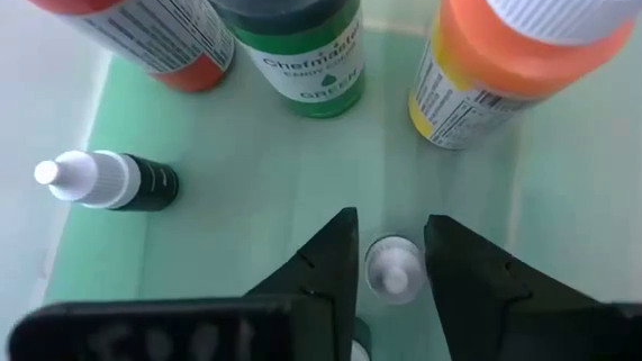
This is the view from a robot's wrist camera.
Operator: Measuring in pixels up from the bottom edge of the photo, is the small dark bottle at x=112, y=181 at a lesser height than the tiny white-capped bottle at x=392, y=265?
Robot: no
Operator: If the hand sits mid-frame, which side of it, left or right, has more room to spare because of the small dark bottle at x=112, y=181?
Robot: right
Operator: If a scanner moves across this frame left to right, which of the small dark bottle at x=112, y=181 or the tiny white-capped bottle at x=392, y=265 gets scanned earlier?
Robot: the small dark bottle
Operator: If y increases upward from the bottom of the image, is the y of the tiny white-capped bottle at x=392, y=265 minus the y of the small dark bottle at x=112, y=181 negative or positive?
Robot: negative
